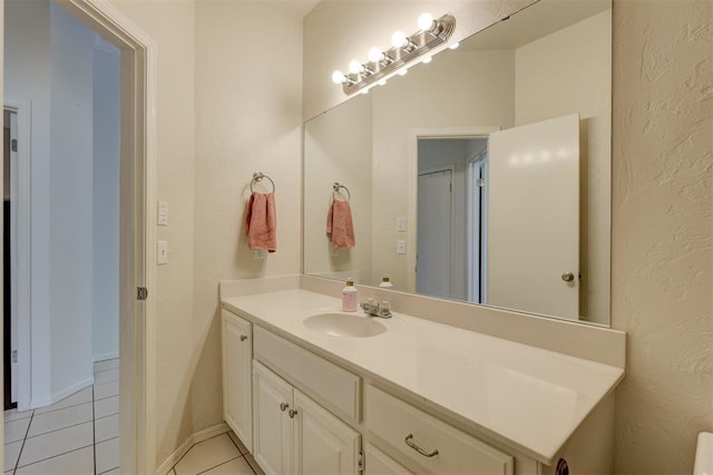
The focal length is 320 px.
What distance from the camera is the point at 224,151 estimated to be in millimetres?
1817

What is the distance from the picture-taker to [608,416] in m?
0.86

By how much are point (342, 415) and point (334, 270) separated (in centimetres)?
103

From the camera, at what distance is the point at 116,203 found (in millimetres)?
2904

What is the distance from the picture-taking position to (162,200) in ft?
4.99

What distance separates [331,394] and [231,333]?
35.4 inches

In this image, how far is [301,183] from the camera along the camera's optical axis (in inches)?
85.3

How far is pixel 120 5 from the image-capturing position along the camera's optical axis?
1304 millimetres

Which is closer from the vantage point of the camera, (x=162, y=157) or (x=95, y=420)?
(x=162, y=157)

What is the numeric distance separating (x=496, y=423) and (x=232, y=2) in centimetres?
233

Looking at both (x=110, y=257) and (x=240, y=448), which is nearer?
(x=240, y=448)

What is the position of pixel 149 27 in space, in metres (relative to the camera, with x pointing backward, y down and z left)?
(-1.44, -0.96, 0.94)

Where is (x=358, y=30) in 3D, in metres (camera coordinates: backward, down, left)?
(-1.75, -1.14, -0.01)

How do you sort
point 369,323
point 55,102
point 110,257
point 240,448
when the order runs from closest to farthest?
1. point 369,323
2. point 240,448
3. point 55,102
4. point 110,257

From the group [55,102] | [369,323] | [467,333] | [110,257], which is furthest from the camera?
[110,257]

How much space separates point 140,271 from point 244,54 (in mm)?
1364

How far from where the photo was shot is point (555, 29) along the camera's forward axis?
1045mm

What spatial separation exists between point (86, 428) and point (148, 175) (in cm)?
162

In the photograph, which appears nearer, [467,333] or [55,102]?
[467,333]

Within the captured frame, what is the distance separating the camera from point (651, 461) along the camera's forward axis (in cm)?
85

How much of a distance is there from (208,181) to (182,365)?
3.26ft

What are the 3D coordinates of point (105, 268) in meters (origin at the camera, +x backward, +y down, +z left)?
(-2.84, 0.27, 2.25)

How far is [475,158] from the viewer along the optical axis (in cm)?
130
